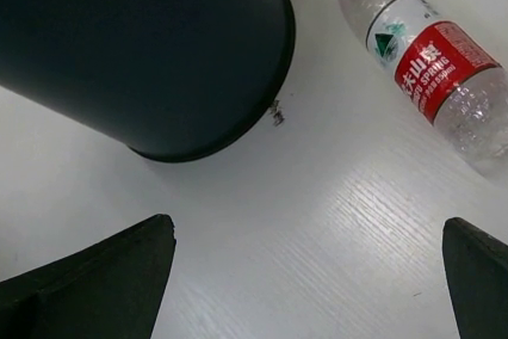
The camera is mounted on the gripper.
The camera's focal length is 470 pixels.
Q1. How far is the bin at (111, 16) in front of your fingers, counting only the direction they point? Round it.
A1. Approx. 18 cm.

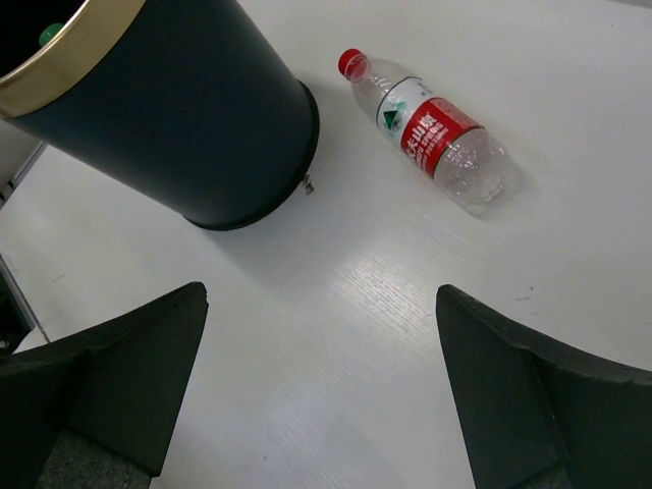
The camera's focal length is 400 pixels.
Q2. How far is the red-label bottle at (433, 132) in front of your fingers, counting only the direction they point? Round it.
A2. Approx. 22 cm.

